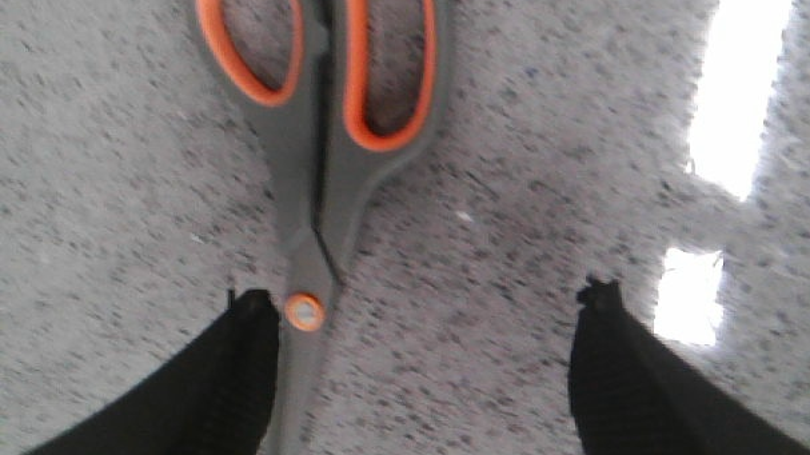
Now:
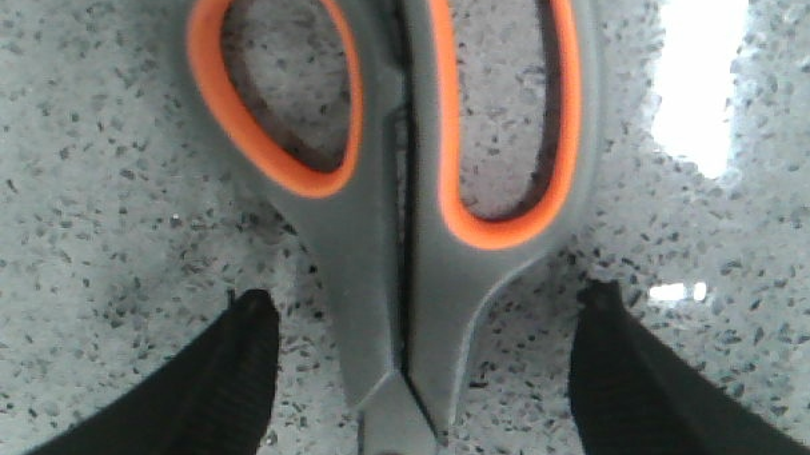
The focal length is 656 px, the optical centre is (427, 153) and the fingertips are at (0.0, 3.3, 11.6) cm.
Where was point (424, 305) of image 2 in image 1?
[331, 185]
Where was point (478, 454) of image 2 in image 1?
[366, 303]
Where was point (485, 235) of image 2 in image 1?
[372, 141]
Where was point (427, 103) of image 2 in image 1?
[342, 50]
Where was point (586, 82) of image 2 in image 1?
[438, 44]
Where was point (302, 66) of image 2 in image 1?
[271, 21]
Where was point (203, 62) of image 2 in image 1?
[206, 9]
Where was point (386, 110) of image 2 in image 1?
[316, 51]
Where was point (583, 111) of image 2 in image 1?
[436, 63]
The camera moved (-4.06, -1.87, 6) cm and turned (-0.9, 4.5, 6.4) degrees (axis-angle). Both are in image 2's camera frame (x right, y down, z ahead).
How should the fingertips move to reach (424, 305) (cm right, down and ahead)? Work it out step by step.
In image 1: (331, 185)
Lens distortion: small
Without the rotation = (331, 185) rotated by (0.9, -4.5, -6.4) degrees = (282, 189)
Parallax in x = 282 − 424 = -142 px
Pixels from centre = 282 − 427 = -145 px
Depth = (focal length × move right − pixels from centre × move ahead) ÷ parallax = (656 × (-4.06) − (-145) × 6) ÷ (-142) = (-2663.36 − (-870)) ÷ (-142) = -1793.36 ÷ (-142) = 12.6 cm
Right of the camera = (x − centre x) × depth ÷ focal length = (424 − 427) × 12.6 ÷ 656 = -0.1 cm
Down from the camera = (y − centre y) × depth ÷ focal length = (305 − 153) × 12.6 ÷ 656 = 2.9 cm
From the fingertips = (right, down, depth) − fingertips = (-0.1, 2.9, 12.6) − (0.0, 3.3, 11.6) = (-0.1, -0.4, 1.0) cm
Would the fingertips close on that exact spot? maybe
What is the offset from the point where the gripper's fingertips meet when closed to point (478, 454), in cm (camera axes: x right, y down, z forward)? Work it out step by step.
In image 1: (366, 303)
Lens distortion: small
Without the rotation = (366, 303) rotated by (0.9, -4.5, -6.4) degrees = (331, 302)
Parallax in y = 302 − 454 = -152 px
Pixels from centre = 302 − 153 = 149 px
Depth = (focal length × move down − pixels from centre × move ahead) ÷ parallax = (656 × (-1.87) − 149 × 6) ÷ (-152) = (-1226.72 − 894) ÷ (-152) = -2120.72 ÷ (-152) = 14.0 cm
Right of the camera = (x − centre x) × depth ÷ focal length = (478 − 427) × 14.0 ÷ 656 = 1.1 cm
Down from the camera = (y − centre y) × depth ÷ focal length = (454 − 153) × 14.0 ÷ 656 = 6.4 cm
From the fingertips = (right, down, depth) − fingertips = (1.1, 6.4, 14.0) − (0.0, 3.3, 11.6) = (1.1, 3.1, 2.4) cm
Would the fingertips close on that exact spot? no
